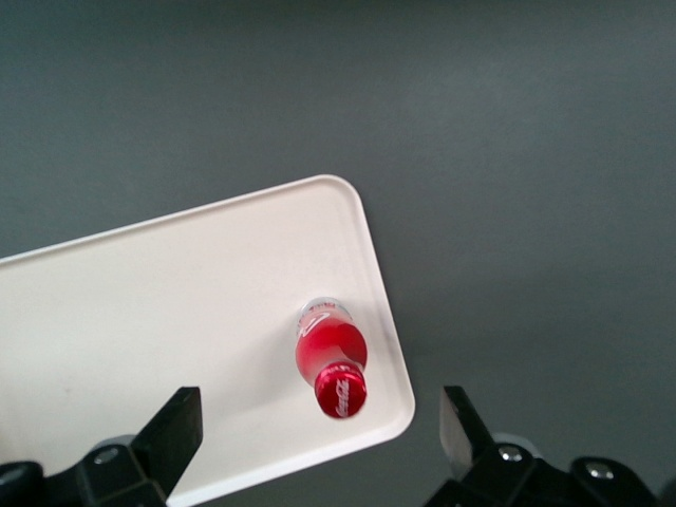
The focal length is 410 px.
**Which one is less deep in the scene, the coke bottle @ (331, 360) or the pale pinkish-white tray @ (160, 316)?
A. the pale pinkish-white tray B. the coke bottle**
B

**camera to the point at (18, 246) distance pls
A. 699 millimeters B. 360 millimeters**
B

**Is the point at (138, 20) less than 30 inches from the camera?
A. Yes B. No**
A

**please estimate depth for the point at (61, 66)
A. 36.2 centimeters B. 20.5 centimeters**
A

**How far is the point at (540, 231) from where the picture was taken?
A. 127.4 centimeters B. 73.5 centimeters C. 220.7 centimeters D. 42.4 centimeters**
D

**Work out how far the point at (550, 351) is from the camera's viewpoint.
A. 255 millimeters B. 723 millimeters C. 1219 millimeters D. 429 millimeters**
D

